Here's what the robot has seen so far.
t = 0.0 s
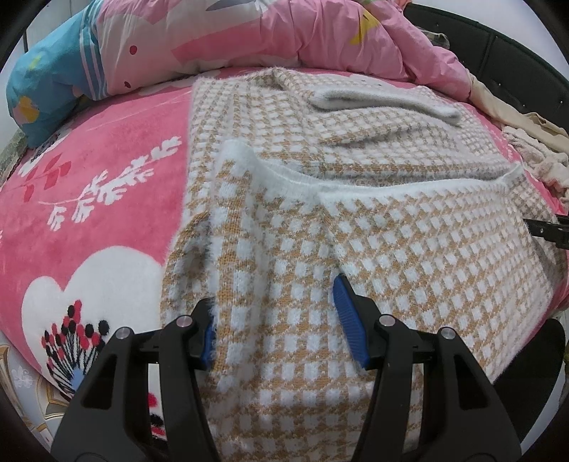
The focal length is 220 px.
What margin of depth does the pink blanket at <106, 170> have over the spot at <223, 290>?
~3.5 in
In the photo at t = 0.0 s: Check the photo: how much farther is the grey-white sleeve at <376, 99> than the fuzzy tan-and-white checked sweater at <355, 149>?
~1.1 in
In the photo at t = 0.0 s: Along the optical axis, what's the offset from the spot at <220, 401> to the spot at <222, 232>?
~1.3 in
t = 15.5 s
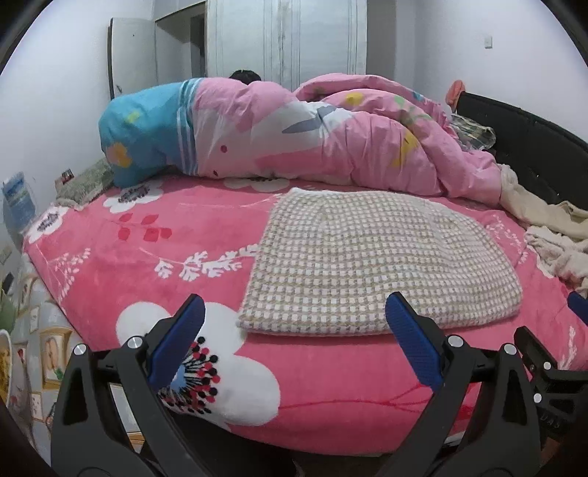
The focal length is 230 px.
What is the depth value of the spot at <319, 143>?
~20.2 in
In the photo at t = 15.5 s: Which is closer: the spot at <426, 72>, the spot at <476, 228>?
the spot at <476, 228>
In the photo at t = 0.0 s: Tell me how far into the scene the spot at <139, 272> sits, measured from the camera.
~4.8 in
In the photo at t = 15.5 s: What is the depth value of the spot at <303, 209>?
~16.3 in
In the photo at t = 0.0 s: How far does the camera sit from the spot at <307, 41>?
~12.6 in
